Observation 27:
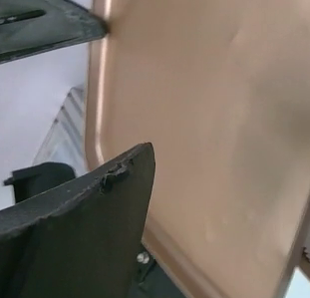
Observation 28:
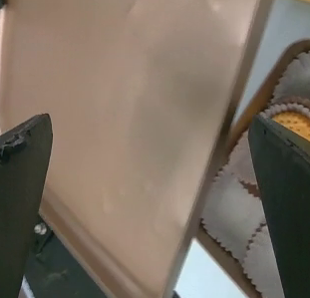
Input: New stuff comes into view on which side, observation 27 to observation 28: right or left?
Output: right
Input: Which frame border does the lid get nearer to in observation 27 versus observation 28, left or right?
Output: right
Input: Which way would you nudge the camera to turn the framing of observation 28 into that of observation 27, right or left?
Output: left
